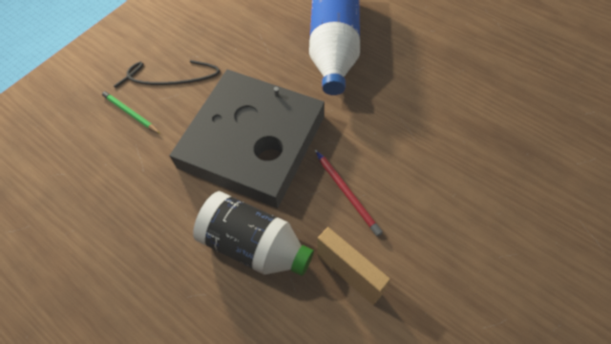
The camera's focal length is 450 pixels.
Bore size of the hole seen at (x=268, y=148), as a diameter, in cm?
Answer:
3.6 cm.
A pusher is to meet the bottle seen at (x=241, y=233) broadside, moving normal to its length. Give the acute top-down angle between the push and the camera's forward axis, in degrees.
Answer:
26°.
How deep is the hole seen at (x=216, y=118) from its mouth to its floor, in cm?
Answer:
0.3 cm.
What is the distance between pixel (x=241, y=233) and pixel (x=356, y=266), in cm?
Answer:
12.3 cm.
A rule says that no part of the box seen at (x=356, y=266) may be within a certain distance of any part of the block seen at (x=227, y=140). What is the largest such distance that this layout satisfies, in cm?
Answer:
7.6 cm.
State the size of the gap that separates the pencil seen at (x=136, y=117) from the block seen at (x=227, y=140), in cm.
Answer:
4.5 cm.
